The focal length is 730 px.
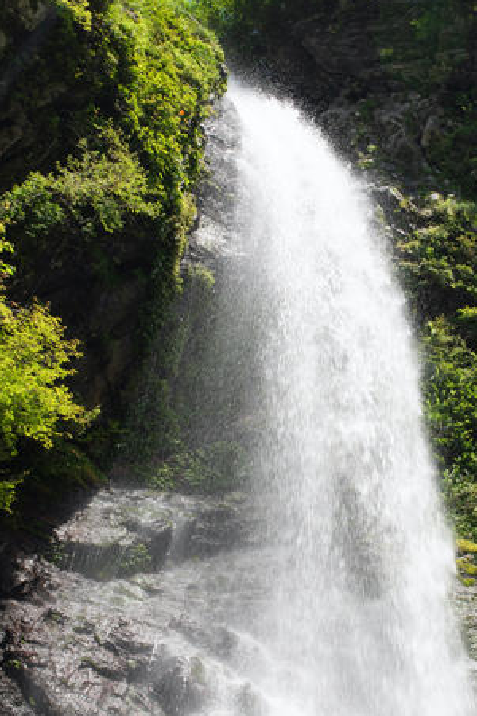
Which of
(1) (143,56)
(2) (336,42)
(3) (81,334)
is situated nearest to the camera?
(3) (81,334)

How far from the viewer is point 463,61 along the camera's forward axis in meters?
20.5

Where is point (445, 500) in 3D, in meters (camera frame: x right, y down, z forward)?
(3.55, 2.44, 11.96)

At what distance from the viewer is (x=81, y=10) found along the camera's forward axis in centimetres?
1205

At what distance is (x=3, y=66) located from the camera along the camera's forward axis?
36.6 feet

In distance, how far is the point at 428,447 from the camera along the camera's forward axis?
1297cm

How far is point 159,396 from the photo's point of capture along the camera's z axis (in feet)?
40.8

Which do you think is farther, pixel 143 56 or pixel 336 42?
pixel 336 42

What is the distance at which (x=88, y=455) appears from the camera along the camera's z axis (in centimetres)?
1113

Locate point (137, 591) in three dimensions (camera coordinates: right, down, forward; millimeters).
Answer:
(-1307, 3065, 9420)

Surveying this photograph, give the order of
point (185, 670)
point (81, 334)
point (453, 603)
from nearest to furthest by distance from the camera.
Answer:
point (185, 670) → point (453, 603) → point (81, 334)

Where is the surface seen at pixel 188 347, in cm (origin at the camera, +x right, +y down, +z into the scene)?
(-86, -14, 1325)

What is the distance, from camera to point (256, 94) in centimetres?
2246

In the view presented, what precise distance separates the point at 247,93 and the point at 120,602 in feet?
56.5

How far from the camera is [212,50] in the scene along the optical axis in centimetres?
1851

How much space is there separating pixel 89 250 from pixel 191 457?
11.6 feet

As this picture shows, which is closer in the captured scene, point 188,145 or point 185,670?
point 185,670

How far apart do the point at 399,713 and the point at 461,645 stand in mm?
1266

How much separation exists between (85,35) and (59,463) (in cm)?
677

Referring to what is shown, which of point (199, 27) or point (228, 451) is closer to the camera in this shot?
point (228, 451)

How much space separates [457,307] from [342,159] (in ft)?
18.9

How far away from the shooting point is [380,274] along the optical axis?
1605cm

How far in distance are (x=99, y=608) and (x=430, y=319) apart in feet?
32.3
